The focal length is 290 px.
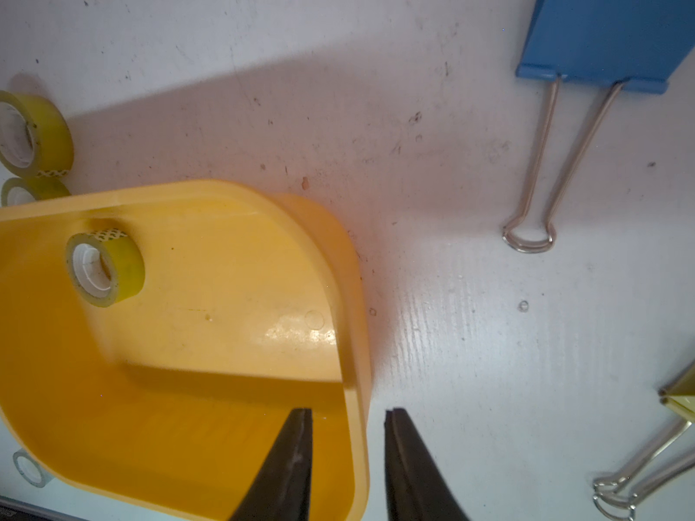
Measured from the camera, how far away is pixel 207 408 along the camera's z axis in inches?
8.85

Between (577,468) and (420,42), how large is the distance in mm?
225

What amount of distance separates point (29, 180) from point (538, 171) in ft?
1.011

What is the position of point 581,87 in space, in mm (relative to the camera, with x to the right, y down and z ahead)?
(95, -65, 115)

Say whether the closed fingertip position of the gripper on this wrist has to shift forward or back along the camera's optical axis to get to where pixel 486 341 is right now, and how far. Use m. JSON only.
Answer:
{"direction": "forward", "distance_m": 0.061}

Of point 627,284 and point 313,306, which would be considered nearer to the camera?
point 627,284

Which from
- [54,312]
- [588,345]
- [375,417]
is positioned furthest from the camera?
[54,312]

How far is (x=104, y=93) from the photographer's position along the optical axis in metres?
0.185

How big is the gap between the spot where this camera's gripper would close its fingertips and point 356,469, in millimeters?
38

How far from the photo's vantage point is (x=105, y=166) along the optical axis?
0.200m

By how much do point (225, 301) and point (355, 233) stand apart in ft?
0.335

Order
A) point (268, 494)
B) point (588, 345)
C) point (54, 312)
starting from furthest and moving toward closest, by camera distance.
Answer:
point (54, 312) > point (588, 345) > point (268, 494)

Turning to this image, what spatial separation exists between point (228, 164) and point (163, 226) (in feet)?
0.214

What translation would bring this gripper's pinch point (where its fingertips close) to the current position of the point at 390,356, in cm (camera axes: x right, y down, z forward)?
(2.2, 0.3, 8.1)

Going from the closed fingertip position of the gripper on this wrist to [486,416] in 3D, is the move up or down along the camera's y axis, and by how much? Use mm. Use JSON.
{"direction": "down", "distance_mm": 35}

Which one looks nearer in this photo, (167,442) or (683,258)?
(683,258)

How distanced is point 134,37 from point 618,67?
23.5 centimetres

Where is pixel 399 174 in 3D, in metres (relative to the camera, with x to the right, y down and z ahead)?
(0.026, -0.040, 0.146)

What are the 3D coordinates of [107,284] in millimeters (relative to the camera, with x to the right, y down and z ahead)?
(-169, 16, 212)

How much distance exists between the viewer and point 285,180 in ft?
0.540

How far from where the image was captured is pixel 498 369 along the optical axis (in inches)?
6.24

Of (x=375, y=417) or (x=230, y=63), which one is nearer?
(x=230, y=63)

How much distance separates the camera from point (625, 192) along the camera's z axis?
0.120 m

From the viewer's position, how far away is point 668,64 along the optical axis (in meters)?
0.099

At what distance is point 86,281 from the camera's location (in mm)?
211

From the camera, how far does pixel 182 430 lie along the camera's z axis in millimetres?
215

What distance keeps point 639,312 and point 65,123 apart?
1.136ft
